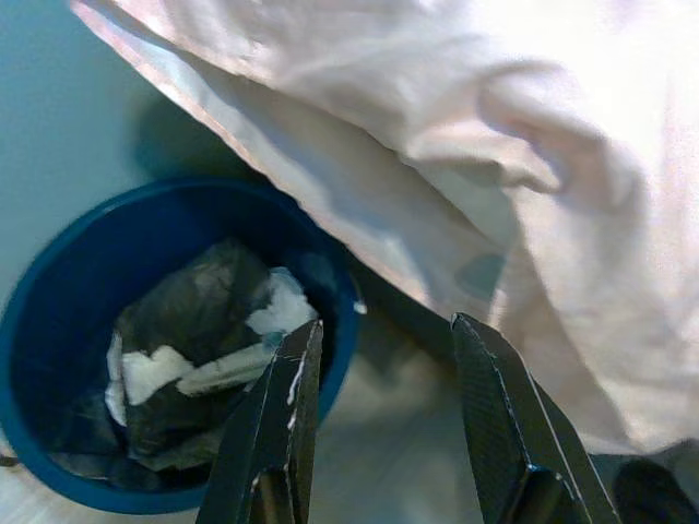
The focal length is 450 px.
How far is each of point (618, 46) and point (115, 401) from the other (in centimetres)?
48.5

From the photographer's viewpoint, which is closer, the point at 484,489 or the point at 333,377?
the point at 484,489

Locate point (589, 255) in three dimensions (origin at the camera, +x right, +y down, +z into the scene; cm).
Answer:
(8.7, -0.2, 16.6)

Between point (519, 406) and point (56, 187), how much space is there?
422 mm

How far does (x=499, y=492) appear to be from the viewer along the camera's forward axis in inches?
2.97

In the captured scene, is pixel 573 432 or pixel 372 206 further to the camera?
pixel 372 206

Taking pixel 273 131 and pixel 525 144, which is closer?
pixel 525 144

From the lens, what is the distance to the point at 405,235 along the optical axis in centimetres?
26.0

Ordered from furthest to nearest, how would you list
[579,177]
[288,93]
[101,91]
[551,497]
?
[101,91]
[288,93]
[579,177]
[551,497]

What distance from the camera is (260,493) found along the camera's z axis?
0.066 m

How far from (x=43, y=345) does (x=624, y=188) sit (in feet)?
1.421

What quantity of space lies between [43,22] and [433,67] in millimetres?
294

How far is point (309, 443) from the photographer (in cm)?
8.8

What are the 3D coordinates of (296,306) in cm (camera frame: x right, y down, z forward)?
(-6.2, 4.8, 47.9)

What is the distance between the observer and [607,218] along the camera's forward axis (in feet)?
0.510

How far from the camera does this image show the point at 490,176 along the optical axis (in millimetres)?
171

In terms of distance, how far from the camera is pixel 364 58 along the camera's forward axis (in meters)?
0.160

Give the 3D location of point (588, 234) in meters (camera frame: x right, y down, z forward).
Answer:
(0.085, -0.010, 0.162)

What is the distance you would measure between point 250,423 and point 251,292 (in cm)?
41.6

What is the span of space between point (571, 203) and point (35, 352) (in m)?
0.411

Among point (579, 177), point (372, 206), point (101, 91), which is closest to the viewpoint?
point (579, 177)

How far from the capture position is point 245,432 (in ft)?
0.245

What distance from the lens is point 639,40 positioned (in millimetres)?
137
